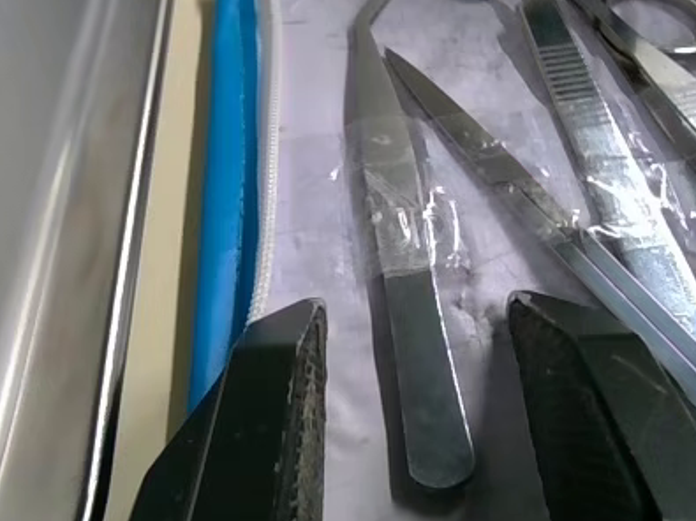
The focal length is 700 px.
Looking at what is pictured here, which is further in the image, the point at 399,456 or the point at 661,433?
the point at 399,456

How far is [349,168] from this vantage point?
0.407 ft

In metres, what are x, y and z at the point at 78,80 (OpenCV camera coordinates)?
(-0.061, -0.041, 0.155)

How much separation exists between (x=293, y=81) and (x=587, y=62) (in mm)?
61

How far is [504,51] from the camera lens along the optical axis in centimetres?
14.5

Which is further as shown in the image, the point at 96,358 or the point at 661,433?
the point at 96,358

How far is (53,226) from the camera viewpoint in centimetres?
12.9

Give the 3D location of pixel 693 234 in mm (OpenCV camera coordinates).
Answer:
(57, -4, 112)

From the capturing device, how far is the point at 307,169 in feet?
0.406

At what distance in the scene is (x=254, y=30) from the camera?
0.151 m

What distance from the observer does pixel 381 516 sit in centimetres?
8.9

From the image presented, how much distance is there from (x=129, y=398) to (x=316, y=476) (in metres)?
0.040

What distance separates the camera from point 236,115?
0.135 m

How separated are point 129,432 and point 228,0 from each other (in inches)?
4.02

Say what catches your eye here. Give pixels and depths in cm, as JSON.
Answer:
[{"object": "curved tweezers", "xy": [397, 277], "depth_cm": 10.9}]

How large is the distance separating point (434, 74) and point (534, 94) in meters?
0.021

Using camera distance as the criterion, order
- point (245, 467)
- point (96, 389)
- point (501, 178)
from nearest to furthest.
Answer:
1. point (245, 467)
2. point (96, 389)
3. point (501, 178)

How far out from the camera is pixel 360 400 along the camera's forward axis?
0.323ft
